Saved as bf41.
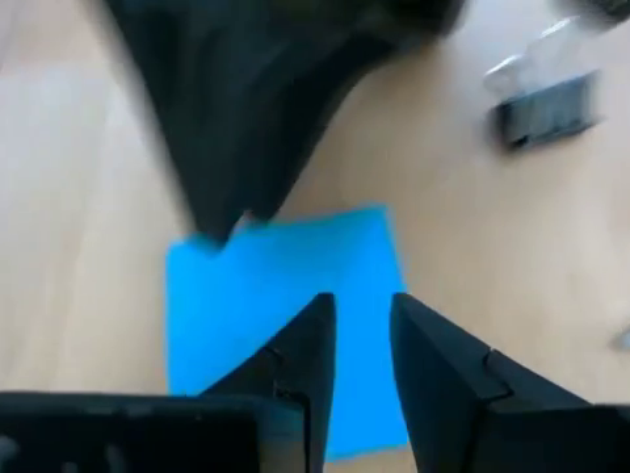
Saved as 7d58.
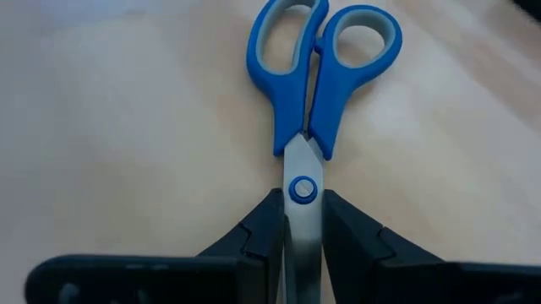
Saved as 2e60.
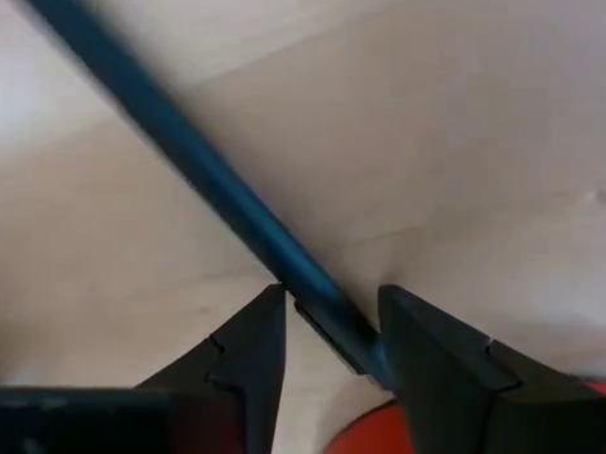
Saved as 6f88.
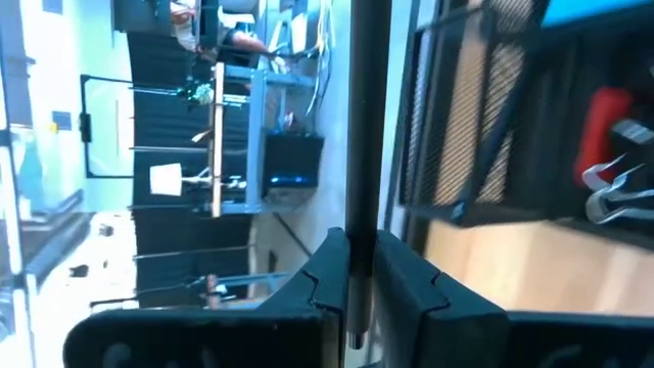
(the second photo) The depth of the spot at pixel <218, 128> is 10.5 centimetres.
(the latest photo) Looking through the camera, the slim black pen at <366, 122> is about 8.4 centimetres away.
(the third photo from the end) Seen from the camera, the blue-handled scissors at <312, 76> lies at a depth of 12.1 centimetres.
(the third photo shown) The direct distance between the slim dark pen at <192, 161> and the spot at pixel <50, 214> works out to 4.5 centimetres.
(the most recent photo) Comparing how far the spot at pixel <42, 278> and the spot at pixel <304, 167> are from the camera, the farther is the spot at pixel <42, 278>.
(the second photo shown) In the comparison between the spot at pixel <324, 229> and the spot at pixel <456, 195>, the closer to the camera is the spot at pixel <324, 229>.
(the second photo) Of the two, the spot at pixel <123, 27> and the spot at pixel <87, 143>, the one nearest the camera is the spot at pixel <87, 143>.
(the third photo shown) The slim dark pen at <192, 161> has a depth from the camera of 9.3 centimetres.
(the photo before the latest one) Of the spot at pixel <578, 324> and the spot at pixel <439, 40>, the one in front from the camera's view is the spot at pixel <439, 40>.
